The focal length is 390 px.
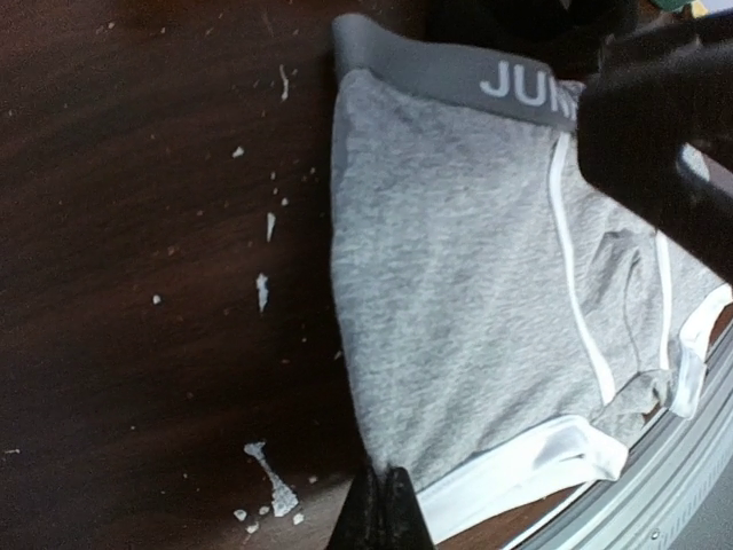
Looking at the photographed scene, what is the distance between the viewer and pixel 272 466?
12.3cm

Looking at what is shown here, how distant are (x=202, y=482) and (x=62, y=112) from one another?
0.145m

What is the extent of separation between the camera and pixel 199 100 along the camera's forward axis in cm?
11.9

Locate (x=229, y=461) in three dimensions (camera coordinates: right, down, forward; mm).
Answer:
(-51, 61, 118)

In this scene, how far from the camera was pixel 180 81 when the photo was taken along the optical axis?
0.382 ft

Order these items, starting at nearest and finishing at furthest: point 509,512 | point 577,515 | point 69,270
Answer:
point 69,270
point 509,512
point 577,515

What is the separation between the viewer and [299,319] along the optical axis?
0.425 ft

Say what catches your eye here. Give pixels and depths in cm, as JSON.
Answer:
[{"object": "white leg hem", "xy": [515, 464], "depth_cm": 13.4}]

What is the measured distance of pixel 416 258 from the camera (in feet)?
0.424

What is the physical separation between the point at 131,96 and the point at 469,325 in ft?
0.494

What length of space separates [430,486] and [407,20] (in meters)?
0.197

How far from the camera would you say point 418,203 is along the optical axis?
0.131m

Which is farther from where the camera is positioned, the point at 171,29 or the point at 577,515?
the point at 577,515

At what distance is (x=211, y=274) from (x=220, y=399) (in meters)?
0.042

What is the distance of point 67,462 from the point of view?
0.096m

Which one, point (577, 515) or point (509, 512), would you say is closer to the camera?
point (509, 512)

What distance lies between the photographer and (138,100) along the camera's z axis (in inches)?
4.36

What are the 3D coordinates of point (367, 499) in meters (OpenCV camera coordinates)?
(-0.002, 0.047, 0.076)
